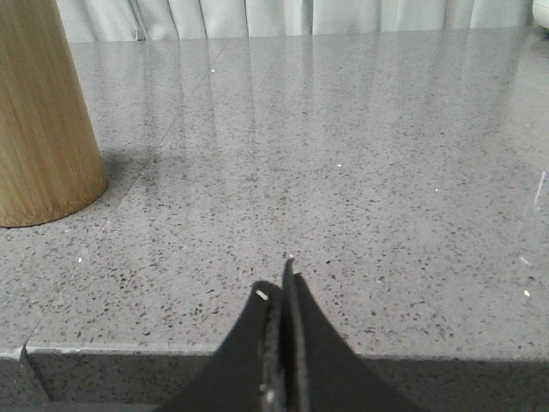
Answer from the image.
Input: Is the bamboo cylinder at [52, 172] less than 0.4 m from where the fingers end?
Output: Yep
